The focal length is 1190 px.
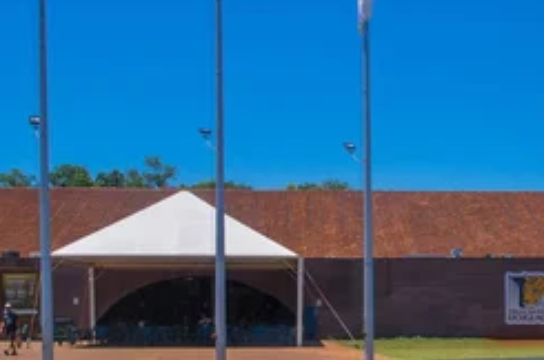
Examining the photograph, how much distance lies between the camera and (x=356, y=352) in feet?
85.7

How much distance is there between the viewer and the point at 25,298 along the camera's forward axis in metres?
32.1

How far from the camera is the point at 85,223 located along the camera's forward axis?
38.5 meters

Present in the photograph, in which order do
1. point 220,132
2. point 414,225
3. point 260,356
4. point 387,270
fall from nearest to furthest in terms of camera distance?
point 220,132 < point 260,356 < point 387,270 < point 414,225

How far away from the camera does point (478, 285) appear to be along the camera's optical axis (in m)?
30.3

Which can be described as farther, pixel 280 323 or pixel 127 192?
pixel 127 192

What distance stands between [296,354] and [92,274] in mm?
7242

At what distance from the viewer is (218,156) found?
2029 cm

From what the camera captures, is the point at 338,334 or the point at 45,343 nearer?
the point at 45,343

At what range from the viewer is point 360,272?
30068mm

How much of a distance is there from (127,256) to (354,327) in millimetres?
7153

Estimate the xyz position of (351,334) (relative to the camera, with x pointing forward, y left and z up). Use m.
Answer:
(30.20, -2.03, -3.94)

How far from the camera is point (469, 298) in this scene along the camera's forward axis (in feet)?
99.1

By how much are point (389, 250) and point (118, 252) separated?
43.4 feet

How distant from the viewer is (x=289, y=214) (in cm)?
4034

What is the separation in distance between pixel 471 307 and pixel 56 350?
10.3 meters

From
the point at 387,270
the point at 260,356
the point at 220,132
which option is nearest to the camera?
the point at 220,132

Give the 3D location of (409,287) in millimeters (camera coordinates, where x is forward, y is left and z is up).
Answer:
(30182, -3511, -2758)

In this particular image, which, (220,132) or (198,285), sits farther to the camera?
(198,285)

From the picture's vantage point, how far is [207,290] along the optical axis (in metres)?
33.9

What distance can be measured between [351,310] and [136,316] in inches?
266

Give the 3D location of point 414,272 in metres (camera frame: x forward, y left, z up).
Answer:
(30.18, -3.62, -2.36)

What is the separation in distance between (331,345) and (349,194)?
14.1m
